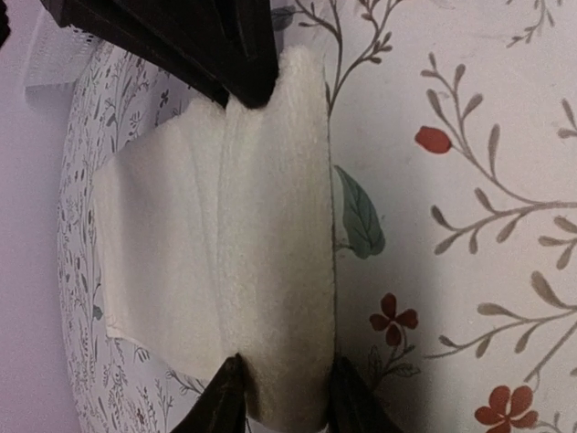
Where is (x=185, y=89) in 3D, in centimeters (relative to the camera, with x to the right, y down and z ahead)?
(-6.1, -7.6, 16.9)

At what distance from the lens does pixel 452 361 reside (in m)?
0.07

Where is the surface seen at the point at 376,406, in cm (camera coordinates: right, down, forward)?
(2.1, 4.6, 6.3)

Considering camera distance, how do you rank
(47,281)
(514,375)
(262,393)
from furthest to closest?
1. (47,281)
2. (262,393)
3. (514,375)

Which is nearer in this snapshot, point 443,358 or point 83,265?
point 443,358

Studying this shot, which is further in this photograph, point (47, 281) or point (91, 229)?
point (47, 281)

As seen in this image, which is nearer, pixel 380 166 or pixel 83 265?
pixel 380 166

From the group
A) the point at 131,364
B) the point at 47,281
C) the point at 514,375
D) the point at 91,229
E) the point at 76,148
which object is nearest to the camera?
the point at 514,375

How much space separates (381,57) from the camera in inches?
3.64

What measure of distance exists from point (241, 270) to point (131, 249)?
0.12m

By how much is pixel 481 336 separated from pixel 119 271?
21.6 cm

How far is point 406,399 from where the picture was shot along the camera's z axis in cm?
8.0

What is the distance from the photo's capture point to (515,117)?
66 mm

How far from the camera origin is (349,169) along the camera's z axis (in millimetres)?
99

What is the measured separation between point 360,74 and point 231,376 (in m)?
0.10

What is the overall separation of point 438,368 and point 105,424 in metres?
0.38

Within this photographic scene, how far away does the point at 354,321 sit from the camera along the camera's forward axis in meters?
0.09

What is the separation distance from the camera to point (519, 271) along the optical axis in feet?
0.21

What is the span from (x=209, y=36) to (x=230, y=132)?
37mm

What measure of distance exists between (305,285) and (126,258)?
148 millimetres

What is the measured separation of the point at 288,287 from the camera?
0.305ft

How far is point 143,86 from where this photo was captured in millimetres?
213

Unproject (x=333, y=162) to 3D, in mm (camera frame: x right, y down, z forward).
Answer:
(15, -18, 103)
